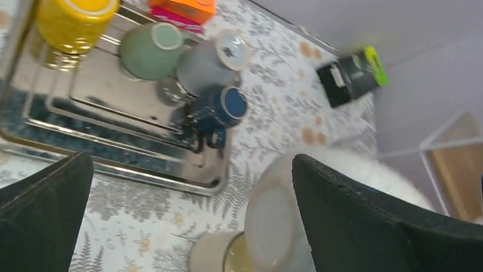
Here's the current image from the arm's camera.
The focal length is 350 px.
<question>Take the blue mug at column 220, row 108 as the reference point: in the frame, is the green mug at column 151, row 48 up or down from it? Format: JSON</question>
<answer>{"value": "up"}</answer>
<question>Vertically in the frame, which direction is the green mug at column 151, row 48 from the yellow mug at column 79, row 2: down or up? Format: JSON</question>
<answer>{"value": "down"}</answer>
<question>Is the width of the blue mug at column 220, row 108 shorter than 200 millimeters? Format: JSON</question>
<answer>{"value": true}</answer>
<question>The metal tray at column 55, row 104 doesn't move. Which way, right or left, does the green mug at column 151, row 48 need to travel in the image to reach it? Format: JSON</question>
<answer>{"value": "left"}</answer>
<question>Getting the yellow mug at column 79, row 2 to the blue mug at column 220, row 108 means moving it which way on screen, right or left? Format: JSON</question>
<answer>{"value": "right"}</answer>
<question>Is the green mug at column 151, row 48 narrow enough to fit between the fingers when they open to 200 millimeters? Format: JSON</question>
<answer>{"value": true}</answer>
<question>which way does the green mug at column 151, row 48 move in the image to get to the metal tray at column 55, row 104, up or down? Format: JSON</question>
<answer>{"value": "down"}</answer>
